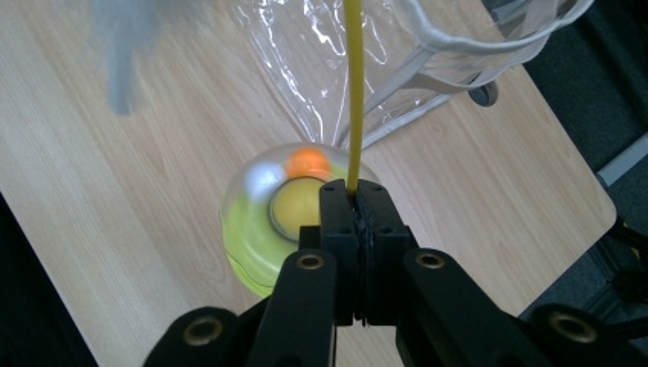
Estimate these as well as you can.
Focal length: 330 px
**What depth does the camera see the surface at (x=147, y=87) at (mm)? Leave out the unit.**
334

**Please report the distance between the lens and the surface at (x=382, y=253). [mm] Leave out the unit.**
81

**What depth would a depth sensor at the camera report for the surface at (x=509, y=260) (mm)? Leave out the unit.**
398

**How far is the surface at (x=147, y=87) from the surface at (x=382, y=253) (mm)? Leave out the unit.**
337

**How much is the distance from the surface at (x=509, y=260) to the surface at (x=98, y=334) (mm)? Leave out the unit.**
435

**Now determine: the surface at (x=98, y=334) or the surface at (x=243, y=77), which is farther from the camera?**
surface at (x=243, y=77)

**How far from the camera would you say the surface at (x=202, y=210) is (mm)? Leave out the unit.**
325

